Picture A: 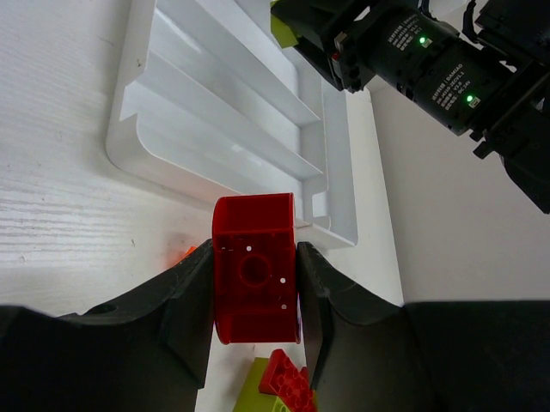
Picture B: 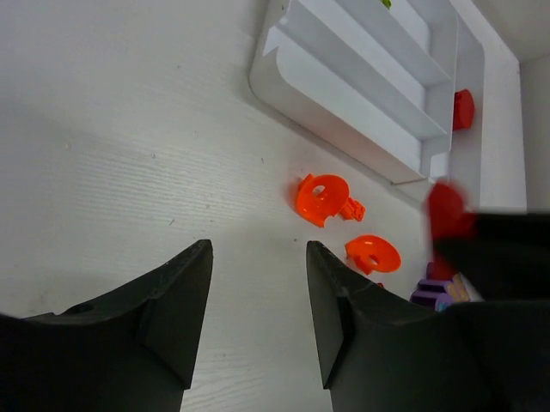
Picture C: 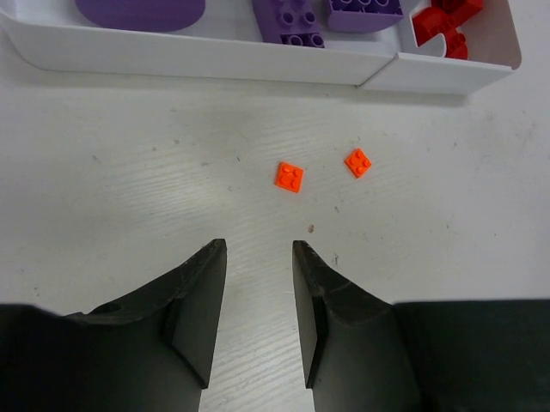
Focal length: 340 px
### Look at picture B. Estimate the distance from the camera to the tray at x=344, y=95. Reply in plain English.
The depth is 343 mm.

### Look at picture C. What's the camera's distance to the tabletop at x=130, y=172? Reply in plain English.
181 mm.

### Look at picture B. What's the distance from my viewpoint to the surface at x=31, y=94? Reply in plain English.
181 mm.

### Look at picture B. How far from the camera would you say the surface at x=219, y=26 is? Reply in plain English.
259 mm or so.

